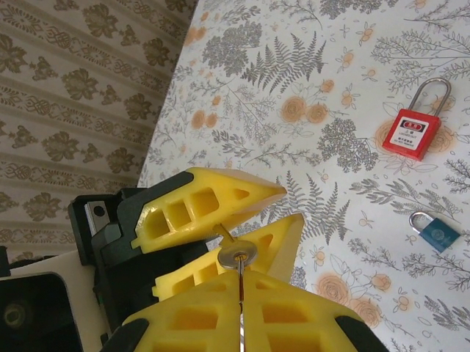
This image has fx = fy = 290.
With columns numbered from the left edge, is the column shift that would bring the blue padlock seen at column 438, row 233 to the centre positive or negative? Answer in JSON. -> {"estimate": "negative"}
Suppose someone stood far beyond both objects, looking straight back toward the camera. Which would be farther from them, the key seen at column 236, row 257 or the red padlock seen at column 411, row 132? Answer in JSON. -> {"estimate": "the key"}
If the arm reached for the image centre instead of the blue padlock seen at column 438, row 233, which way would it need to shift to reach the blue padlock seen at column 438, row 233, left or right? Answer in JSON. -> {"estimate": "right"}
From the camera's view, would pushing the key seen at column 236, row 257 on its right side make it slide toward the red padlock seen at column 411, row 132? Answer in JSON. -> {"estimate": "no"}
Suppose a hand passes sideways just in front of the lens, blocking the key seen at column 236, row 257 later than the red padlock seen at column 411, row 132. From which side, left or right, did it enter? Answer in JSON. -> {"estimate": "right"}
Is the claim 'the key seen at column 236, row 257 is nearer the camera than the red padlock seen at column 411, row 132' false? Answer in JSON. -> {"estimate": "no"}
